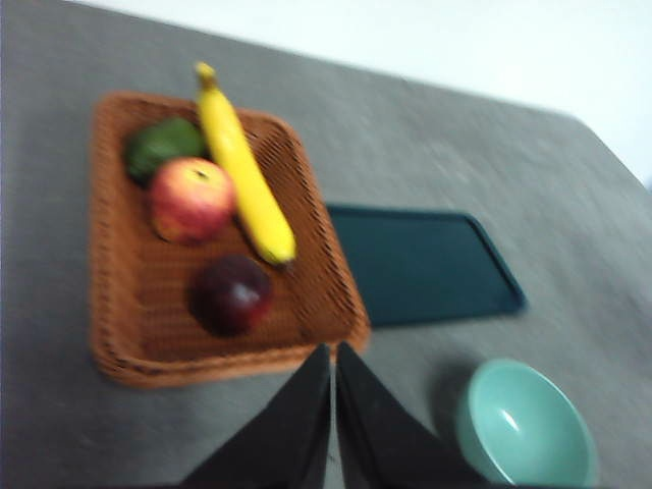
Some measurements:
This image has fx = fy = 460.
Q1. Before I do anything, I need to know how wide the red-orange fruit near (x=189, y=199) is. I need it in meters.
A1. about 0.067 m

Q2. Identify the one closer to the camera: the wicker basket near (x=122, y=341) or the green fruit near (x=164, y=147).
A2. the wicker basket

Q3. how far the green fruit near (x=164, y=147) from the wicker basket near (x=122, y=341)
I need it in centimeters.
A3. about 18.7 cm

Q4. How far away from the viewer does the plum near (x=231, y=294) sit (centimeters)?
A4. about 33.7 cm

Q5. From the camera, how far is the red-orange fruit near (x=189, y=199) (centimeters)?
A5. about 36.7 cm

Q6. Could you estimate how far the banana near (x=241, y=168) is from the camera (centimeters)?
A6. about 43.3 cm

